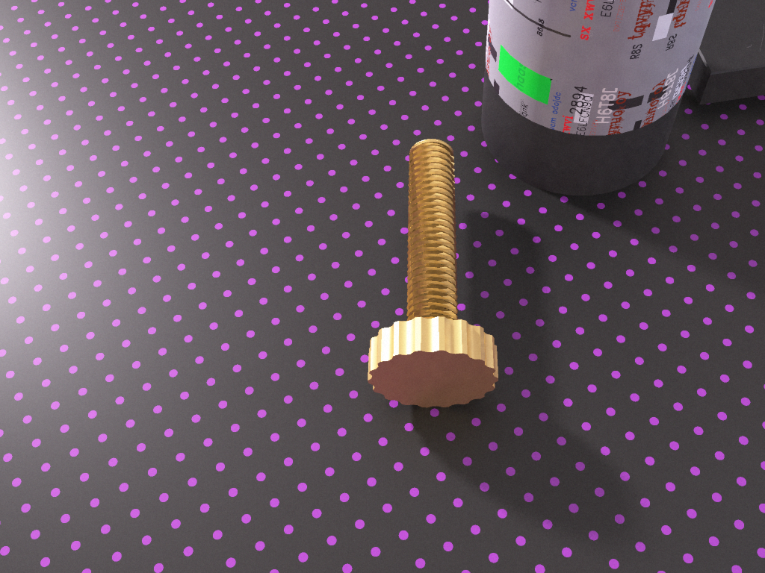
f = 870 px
* **nearer to lens (the bolt at (438, 344) / point (66, 296)):** The bolt at (438, 344).
* **camera range to point (395, 392):** 33.0 cm.
* **camera distance point (174, 3) minus point (509, 86):** 11.5 cm.
* **point (110, 471) camera depth:** 33.3 cm.
* **point (731, 29) camera depth:** 41.5 cm.
* **direct distance point (174, 3)–point (110, 471):** 26.8 cm.
* **point (476, 321) range from camera:** 36.1 cm.
* **point (66, 296) to the bolt at (438, 344) straight line:** 17.5 cm.
